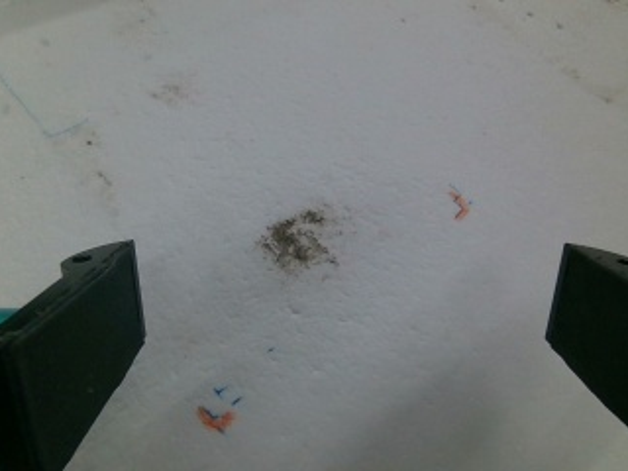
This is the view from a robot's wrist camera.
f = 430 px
(1) How far is point x=316, y=360 from point x=120, y=303 (cm)? Number only.
Solution: 5.7
(2) Distance of point x=316, y=360 from the lens (cm)? Number only.
Solution: 11.8
(3) Please report the distance between the lens and point x=477, y=393. Measure in cm. Number only.
Solution: 11.9
(4) Can you see whether point x=330, y=179 or point x=120, y=303 is farther from the camera?
Solution: point x=330, y=179
